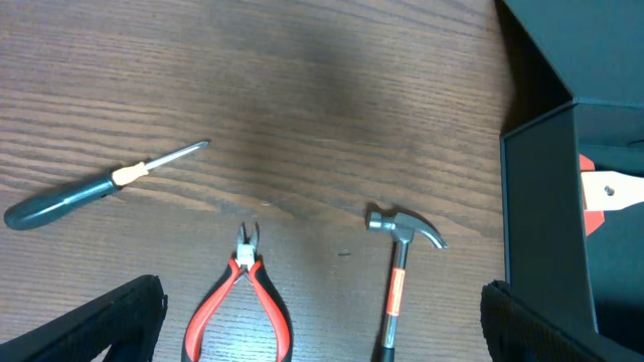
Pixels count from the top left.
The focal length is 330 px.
Estimate the camera's range to the hammer seen at (400, 266).
0.259 m

The gripper should point straight at the pliers seen at (270, 306). How far must it move in each in-plane direction?
left: 0.039 m; down: 0.117 m

Left or right: which way must the jaws travel to line up with the dark-handled screwdriver seen at (102, 185)?
left

In which direction and by how much should the end effector translate sideways to align with the hammer seen at (400, 266)?
right: 0.061 m

